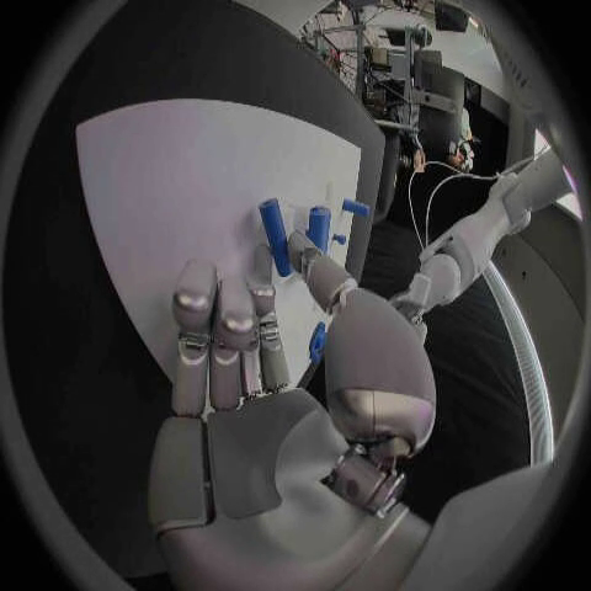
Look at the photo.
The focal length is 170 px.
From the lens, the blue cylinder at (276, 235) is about 123 mm away.
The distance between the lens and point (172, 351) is 92 mm.
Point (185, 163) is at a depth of 65 mm.
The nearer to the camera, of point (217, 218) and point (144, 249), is point (144, 249).
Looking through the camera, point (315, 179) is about 167 mm away.
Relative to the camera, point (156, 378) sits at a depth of 88 mm.
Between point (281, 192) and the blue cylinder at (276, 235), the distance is 37 mm.
